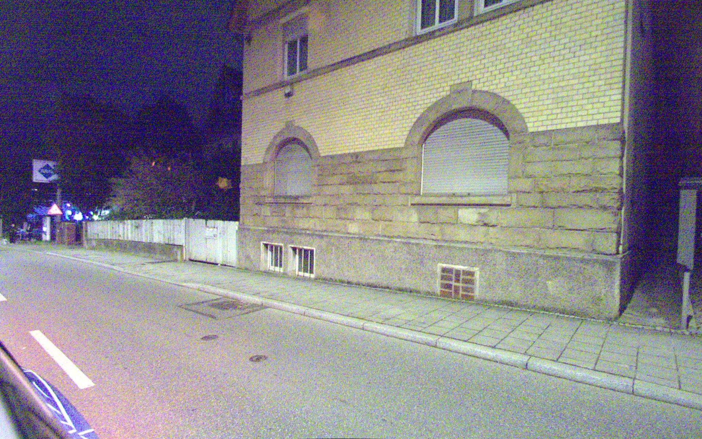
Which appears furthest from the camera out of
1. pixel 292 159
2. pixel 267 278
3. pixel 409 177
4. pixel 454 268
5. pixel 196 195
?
pixel 196 195

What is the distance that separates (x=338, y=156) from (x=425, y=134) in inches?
86.2

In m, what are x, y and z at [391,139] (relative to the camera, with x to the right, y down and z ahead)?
(0.93, -1.55, 7.44)

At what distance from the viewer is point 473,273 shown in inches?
243

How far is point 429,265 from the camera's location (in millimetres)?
6731

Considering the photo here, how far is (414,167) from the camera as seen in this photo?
701cm

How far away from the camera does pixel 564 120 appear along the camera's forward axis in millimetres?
5396

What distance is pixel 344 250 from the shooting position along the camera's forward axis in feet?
26.6

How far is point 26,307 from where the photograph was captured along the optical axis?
6.61 metres

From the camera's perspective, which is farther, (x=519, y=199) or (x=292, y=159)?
(x=292, y=159)

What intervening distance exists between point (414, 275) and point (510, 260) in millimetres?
1789

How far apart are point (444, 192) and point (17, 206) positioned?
4538cm

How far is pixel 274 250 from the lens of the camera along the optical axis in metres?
10.3

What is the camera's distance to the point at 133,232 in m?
16.7

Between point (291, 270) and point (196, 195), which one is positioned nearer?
point (291, 270)

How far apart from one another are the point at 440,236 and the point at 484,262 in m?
0.92

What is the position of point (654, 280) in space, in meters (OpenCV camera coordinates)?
(6.37, 1.25, 7.51)

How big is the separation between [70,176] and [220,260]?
74.7 feet

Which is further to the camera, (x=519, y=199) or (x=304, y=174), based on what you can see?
(x=304, y=174)

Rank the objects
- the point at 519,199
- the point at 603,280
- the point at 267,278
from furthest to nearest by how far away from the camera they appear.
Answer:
the point at 267,278 → the point at 519,199 → the point at 603,280

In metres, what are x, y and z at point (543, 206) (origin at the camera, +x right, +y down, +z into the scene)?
(3.01, -0.18, 5.55)

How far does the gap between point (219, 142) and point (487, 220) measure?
36788mm

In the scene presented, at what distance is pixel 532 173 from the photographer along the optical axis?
5.63 metres
